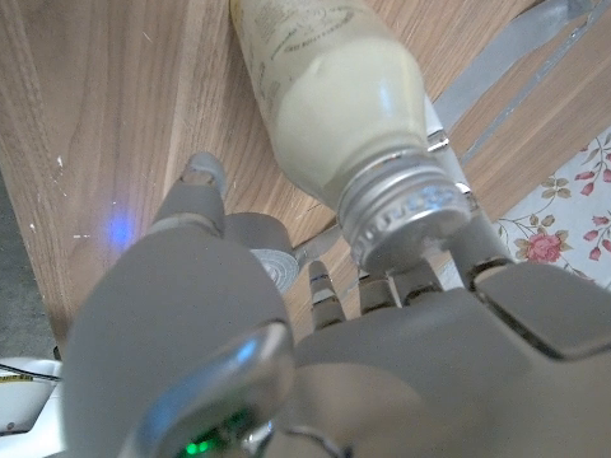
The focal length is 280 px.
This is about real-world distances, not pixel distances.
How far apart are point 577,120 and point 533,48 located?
210 mm

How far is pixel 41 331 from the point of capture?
679 mm

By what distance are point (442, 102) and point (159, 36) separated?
0.265m

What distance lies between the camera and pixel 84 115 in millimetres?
207

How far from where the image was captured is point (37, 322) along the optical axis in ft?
2.282

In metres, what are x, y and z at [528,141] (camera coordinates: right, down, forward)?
(0.329, -0.118, 0.410)

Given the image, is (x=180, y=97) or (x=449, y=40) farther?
(x=449, y=40)

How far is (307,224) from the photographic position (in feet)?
1.263

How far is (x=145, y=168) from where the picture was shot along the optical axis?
0.251 metres

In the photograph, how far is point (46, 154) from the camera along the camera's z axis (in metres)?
0.218

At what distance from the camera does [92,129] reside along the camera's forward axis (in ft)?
0.705

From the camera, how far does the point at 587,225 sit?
18.61 inches

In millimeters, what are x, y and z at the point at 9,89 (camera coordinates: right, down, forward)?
(-185, -80, 184)

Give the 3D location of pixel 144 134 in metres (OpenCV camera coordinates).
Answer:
(-0.127, -0.069, 0.229)

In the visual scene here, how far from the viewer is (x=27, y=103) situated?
0.192m

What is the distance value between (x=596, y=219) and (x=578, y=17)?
33.8 centimetres

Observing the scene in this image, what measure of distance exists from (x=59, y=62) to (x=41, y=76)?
0.015 metres

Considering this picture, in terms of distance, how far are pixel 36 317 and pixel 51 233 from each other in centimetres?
63.1

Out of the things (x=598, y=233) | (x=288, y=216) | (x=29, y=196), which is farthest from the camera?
(x=598, y=233)

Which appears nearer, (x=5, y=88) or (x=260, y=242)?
(x=5, y=88)

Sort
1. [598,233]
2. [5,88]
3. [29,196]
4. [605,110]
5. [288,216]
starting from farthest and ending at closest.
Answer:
1. [598,233]
2. [605,110]
3. [288,216]
4. [29,196]
5. [5,88]

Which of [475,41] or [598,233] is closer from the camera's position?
[475,41]

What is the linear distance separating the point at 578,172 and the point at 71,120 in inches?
27.63
